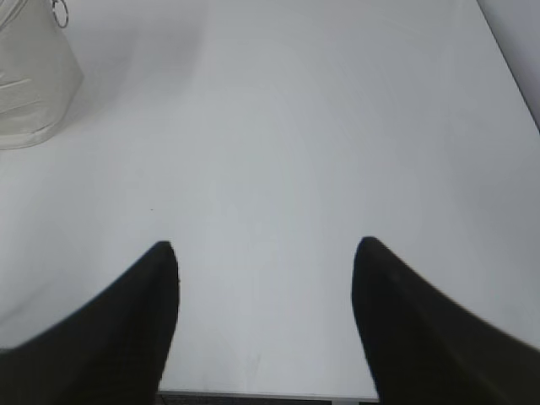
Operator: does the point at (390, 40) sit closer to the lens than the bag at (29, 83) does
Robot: no
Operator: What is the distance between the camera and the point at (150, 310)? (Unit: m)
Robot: Roughly 0.094 m.
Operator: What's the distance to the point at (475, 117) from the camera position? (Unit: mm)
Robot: The camera is 428 mm from the point at (475, 117).
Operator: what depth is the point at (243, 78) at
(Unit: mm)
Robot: That's 458 mm.
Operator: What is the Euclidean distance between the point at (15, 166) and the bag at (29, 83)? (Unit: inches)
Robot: They're about 3.3 in apart.
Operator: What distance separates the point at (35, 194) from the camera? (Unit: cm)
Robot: The depth is 38.9 cm.
